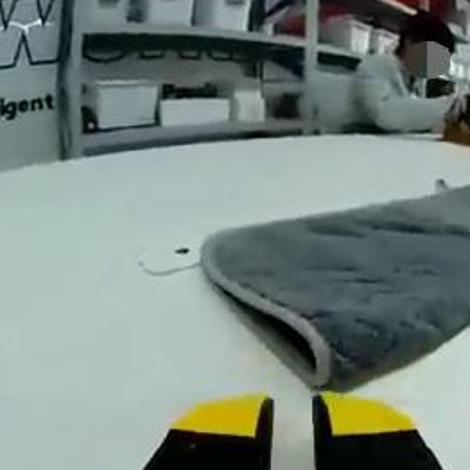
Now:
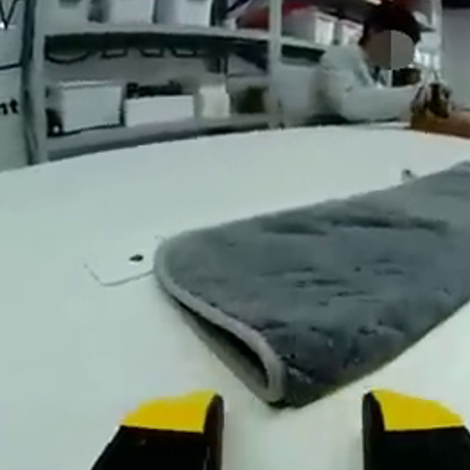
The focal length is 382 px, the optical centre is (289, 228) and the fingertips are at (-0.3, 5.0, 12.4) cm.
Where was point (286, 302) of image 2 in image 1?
[331, 296]
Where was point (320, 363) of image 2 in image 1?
[363, 350]
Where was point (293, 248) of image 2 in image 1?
[336, 248]
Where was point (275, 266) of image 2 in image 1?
[319, 262]
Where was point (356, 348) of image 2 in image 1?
[397, 339]
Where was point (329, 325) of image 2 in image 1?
[372, 318]
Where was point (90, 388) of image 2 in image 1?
[136, 380]
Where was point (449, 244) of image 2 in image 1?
out of view
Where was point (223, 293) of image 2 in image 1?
[272, 284]
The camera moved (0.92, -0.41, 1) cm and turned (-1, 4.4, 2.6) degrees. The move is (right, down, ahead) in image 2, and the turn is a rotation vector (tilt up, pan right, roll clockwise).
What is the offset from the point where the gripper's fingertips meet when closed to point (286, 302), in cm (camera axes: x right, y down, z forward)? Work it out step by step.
In image 1: (331, 296)
Lens distortion: too large to triangulate
Depth by eye ~ 17.2 cm
Right of the camera = (x - centre x) * depth / focal length = (286 - 289) * 17.2 / 382 = -0.1 cm
Down from the camera = (y - centre y) * depth / focal length = (302 - 228) * 17.2 / 382 = 3.3 cm
Offset = (right, down, depth) - fingertips = (-0.1, 3.3, 17.2) - (-0.3, 5.0, 12.4) = (0.2, -1.7, 4.8) cm
Is that point where the fingertips would close? no
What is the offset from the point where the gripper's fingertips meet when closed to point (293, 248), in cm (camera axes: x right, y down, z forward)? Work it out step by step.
In image 1: (336, 248)
Lens distortion: small
With the camera's turn undone = (336, 248) rotated by (1, -4.4, -2.6) degrees = (307, 240)
Disparity in x = 307 - 293 = 14 px
Pixels from centre = 307 - 289 = 18 px
Depth = (focal length * move right - pixels from centre * move ahead) / disparity = (382 * 0.92 - 18 * 1) / 14 = (351.44 - 18) / 14 = 333.44 / 14 = 23.8 cm
Right of the camera = (x - centre x) * depth / focal length = (293 - 289) * 23.8 / 382 = 0.2 cm
Down from the camera = (y - centre y) * depth / focal length = (248 - 228) * 23.8 / 382 = 1.2 cm
Offset = (right, down, depth) - fingertips = (0.2, 1.2, 23.8) - (-0.3, 5.0, 12.4) = (0.5, -3.8, 11.4) cm
Is that point where the fingertips would close? no
